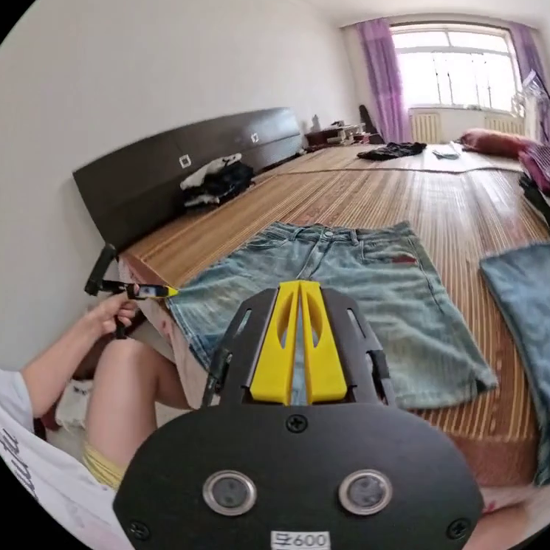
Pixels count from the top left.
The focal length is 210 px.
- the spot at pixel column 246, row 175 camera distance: 135.7 centimetres
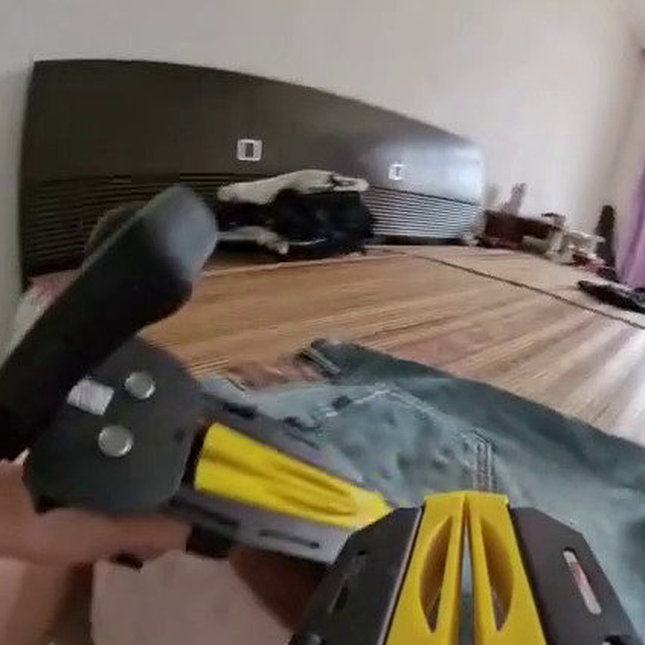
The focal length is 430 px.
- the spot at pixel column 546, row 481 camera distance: 37.5 centimetres
